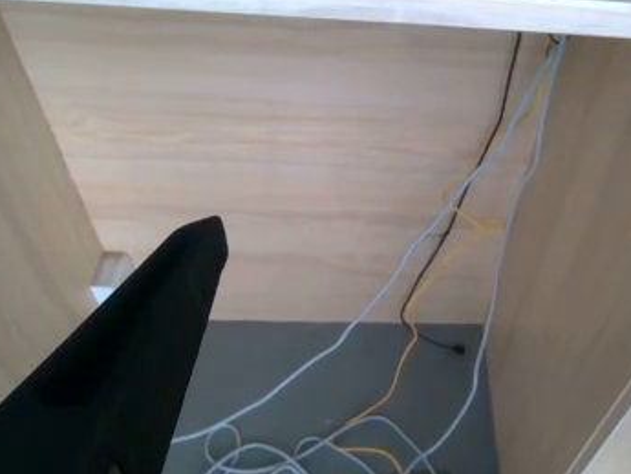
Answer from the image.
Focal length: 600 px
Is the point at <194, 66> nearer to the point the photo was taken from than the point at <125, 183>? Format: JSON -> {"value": true}
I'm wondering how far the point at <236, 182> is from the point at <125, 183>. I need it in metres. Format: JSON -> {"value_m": 0.184}
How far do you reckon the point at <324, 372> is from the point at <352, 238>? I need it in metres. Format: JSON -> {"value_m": 0.297}
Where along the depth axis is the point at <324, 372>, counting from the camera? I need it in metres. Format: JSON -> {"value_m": 1.246}
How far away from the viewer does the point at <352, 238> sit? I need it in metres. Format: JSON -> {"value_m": 1.133}
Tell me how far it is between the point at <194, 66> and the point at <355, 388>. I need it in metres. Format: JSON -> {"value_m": 0.664}
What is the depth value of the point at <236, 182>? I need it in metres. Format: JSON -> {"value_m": 1.068}
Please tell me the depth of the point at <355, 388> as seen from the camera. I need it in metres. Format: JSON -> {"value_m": 1.214}
